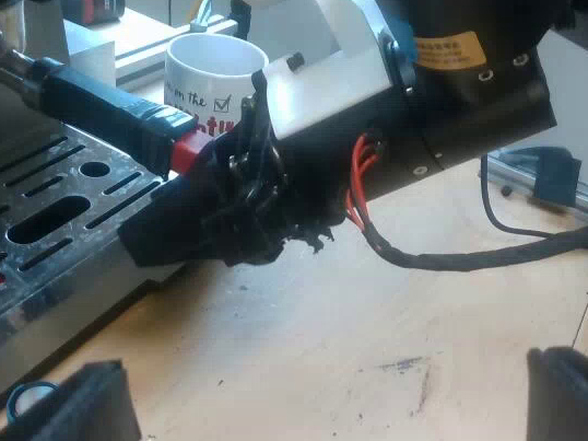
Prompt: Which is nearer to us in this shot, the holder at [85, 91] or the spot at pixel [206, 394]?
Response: The holder at [85, 91].

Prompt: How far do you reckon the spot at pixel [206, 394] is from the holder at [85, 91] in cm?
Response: 17.9 centimetres.

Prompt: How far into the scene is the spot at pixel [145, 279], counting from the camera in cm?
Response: 41.3 centimetres.

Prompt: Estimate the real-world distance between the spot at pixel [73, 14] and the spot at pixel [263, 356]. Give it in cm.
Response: 49.4 centimetres.

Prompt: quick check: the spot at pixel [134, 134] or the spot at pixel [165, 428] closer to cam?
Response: The spot at pixel [134, 134].

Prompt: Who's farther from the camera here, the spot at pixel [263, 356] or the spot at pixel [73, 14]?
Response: The spot at pixel [73, 14].

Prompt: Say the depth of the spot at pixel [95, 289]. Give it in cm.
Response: 37.7 centimetres.

